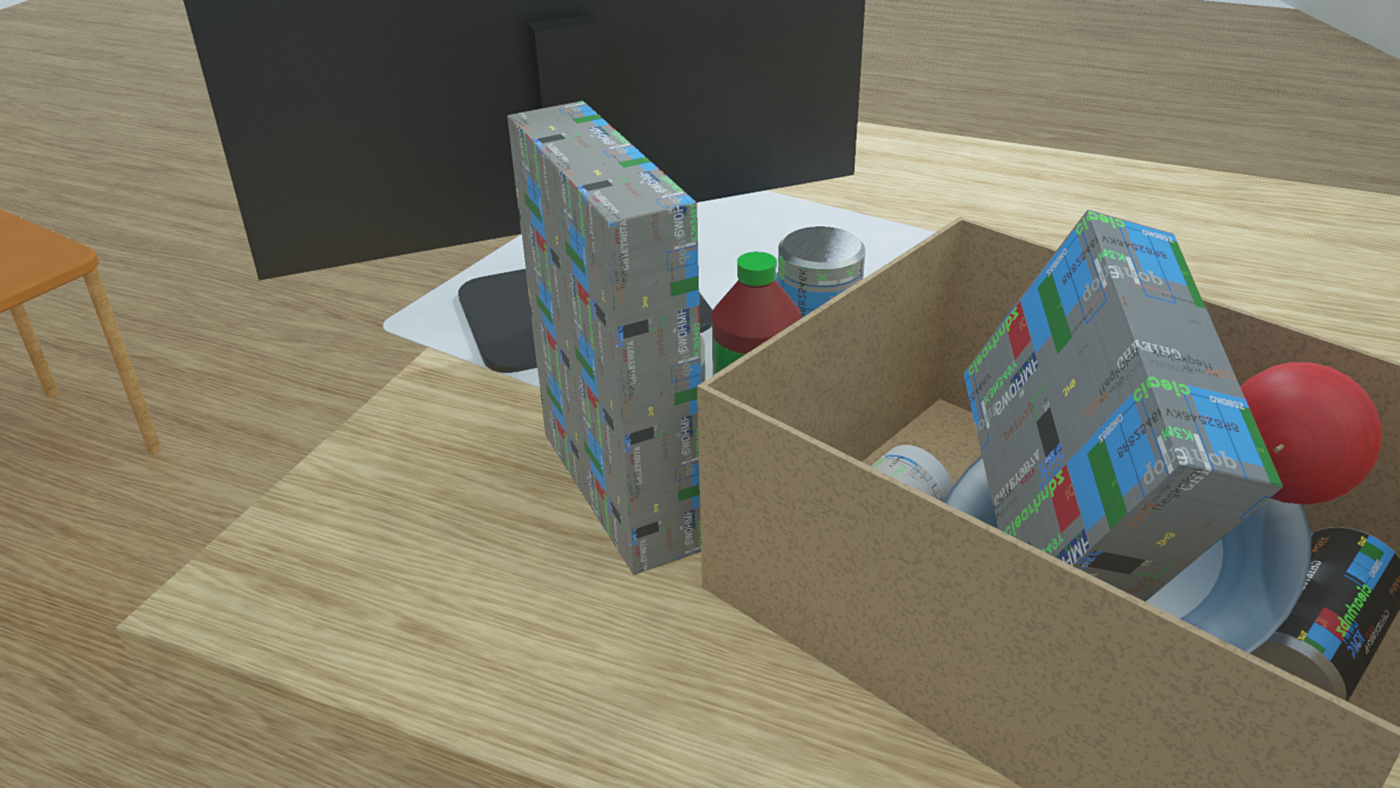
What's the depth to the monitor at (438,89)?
950 millimetres
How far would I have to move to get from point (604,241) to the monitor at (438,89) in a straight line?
355 millimetres
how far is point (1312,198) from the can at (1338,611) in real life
763 millimetres
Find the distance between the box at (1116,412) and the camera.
629 millimetres
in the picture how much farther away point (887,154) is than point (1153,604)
704 millimetres
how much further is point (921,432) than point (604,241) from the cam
266 millimetres
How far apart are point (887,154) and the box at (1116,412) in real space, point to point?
830 millimetres
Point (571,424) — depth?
863 millimetres
